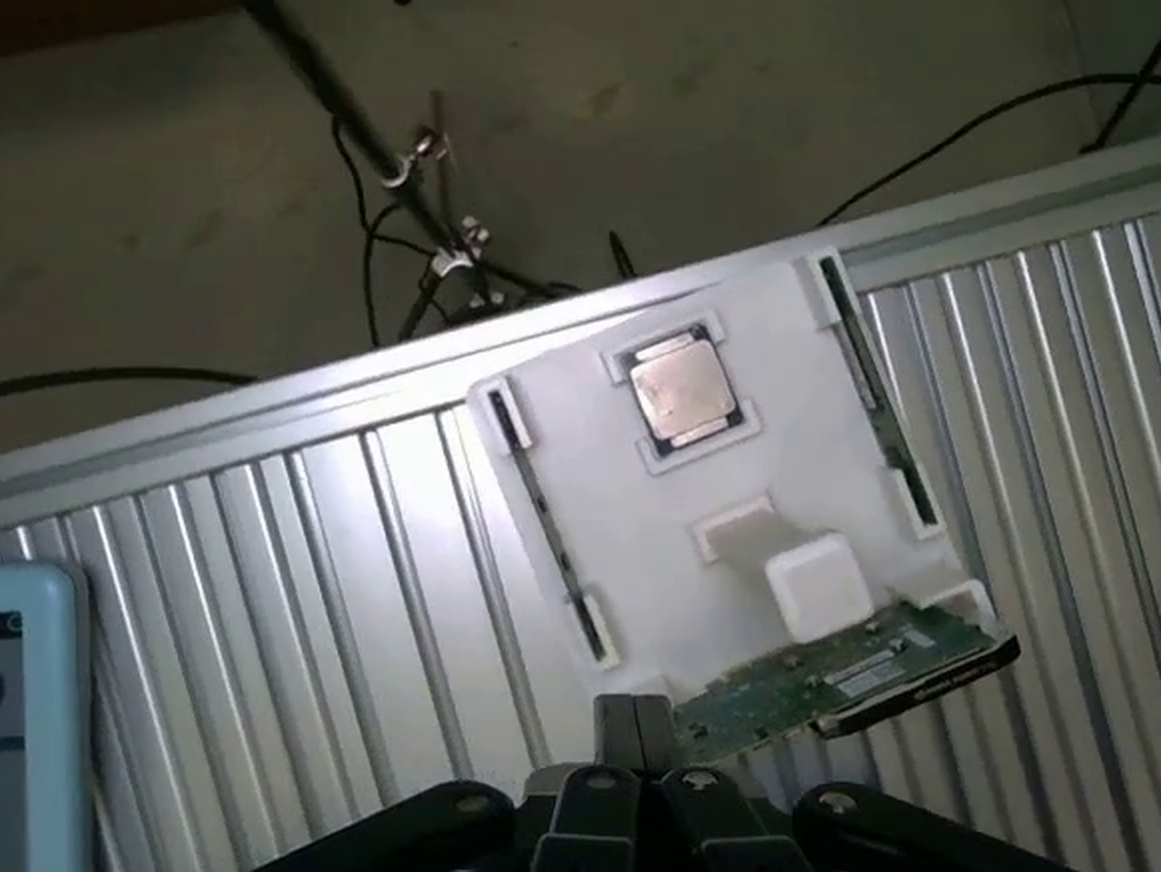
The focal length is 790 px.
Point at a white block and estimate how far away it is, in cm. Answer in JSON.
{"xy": [814, 583], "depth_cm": 24.6}
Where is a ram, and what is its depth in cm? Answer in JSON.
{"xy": [846, 667], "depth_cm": 33.9}
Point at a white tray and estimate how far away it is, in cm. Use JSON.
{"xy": [600, 457], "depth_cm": 38.7}
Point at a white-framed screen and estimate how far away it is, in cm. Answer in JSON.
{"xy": [0, 715], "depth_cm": 36.0}
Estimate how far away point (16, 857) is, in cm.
36.0
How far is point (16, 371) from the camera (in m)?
1.241
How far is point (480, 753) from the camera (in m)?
0.394
